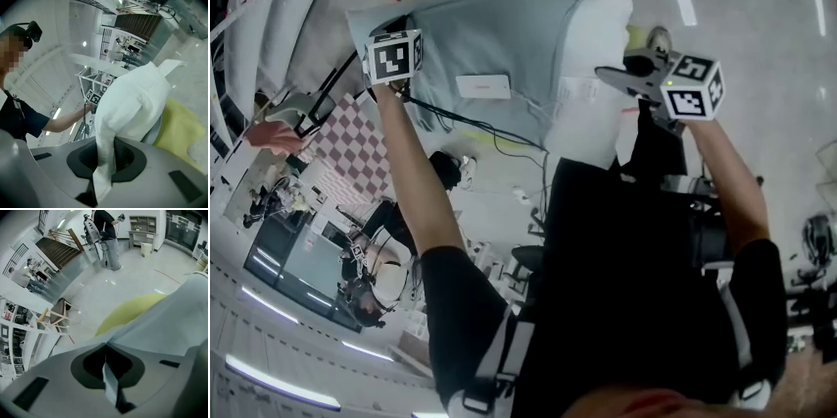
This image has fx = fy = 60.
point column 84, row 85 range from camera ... 2.0 m
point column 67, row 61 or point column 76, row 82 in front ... Point column 67, row 61
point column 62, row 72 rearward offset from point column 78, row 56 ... 0.4 m
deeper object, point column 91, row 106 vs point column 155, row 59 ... Point column 155, row 59
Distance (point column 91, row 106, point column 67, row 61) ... 2.5 m
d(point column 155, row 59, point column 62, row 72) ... 3.0 m
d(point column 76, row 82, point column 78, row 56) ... 1.5 m
